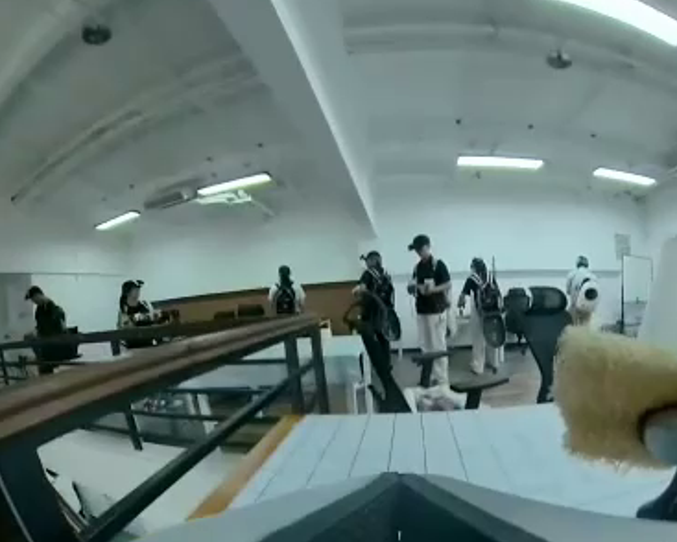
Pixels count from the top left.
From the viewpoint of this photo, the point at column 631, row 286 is 364 centimetres away.
